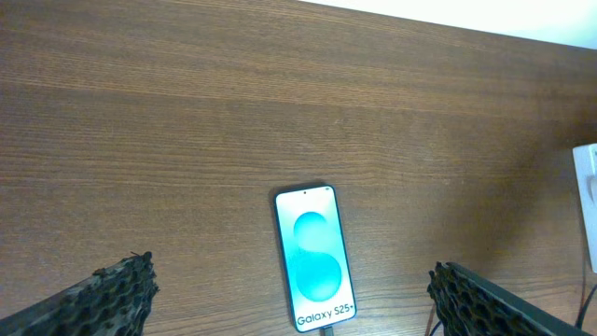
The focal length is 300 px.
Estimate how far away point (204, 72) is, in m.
0.359
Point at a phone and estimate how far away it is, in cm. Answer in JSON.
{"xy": [308, 214], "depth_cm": 35.6}
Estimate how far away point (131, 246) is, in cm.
30.9
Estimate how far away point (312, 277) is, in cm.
34.6
